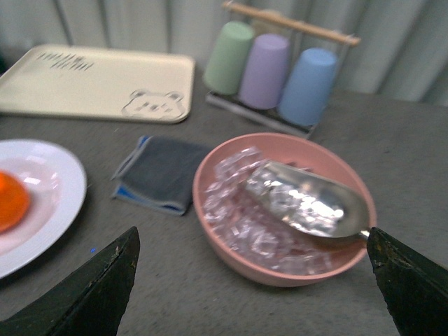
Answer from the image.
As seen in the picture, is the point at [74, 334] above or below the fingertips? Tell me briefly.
The point at [74, 334] appears below the fingertips in the picture.
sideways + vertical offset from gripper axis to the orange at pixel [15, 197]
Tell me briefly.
Go 26.7 centimetres left and 12.9 centimetres down.
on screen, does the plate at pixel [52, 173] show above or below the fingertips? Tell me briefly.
In the picture, the plate at pixel [52, 173] is above the fingertips.
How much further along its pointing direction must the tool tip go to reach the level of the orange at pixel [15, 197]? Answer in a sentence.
Along the tool axis, the orange at pixel [15, 197] sits beyond the tool tip by 20.1 centimetres.
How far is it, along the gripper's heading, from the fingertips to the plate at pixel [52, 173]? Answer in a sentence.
To be level with the plate at pixel [52, 173], the gripper must still advance 26.4 centimetres.
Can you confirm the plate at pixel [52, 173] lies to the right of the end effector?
no
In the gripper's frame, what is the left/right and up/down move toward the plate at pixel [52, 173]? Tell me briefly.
It's 25.5 centimetres left and 13.1 centimetres down.
